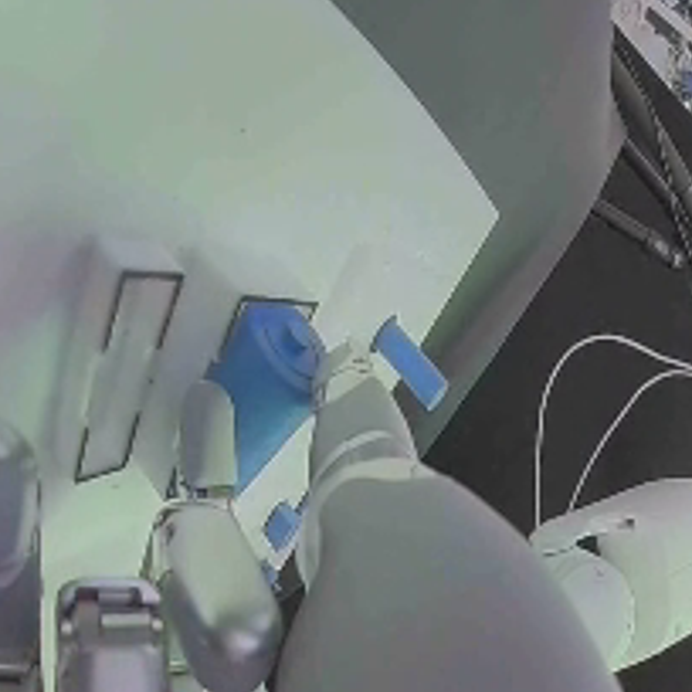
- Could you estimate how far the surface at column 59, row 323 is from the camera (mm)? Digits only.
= 95
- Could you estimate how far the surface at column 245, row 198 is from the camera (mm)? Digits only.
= 127
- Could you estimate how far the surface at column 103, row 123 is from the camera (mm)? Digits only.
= 83
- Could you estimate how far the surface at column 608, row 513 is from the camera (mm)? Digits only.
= 326
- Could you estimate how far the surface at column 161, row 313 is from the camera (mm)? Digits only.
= 110
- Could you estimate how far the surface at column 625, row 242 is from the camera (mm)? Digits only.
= 670
